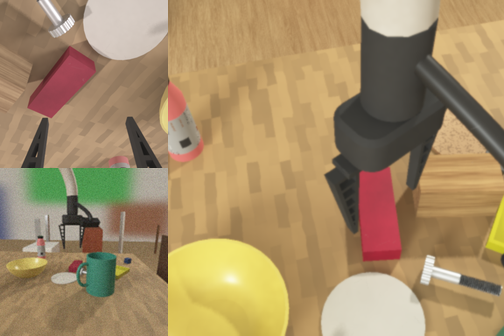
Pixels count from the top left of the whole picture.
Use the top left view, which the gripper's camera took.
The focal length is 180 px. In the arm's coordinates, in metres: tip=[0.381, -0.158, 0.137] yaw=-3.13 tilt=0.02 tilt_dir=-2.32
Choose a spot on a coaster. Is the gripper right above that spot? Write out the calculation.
Coaster: pixel (127, 26)
Going straight down, the gripper lands at: (82, 67)
Error right in the image ≈ 0.049 m
Error up in the image ≈ 0.042 m
Image right, in the arm's axes = (cos(yaw), sin(yaw)) = (cos(-3.13), sin(-3.13)) = (-1.000, -0.012)
Image up, in the arm's axes = (-sin(yaw), cos(yaw)) = (0.012, -1.000)
Move = error right × image right + error up × image up = 0.049 × (-1.000, -0.012) + 0.042 × (0.012, -1.000) = (-0.048, -0.043) m
Goal = tip + move = (0.381, -0.158) + (-0.048, -0.043) = (0.333, -0.201) m
Length of the move = √((-0.048)² + (-0.043)²) = 0.064 m
Lined up (within 0.02 m)? 0.064 ≥ 0.02, so no
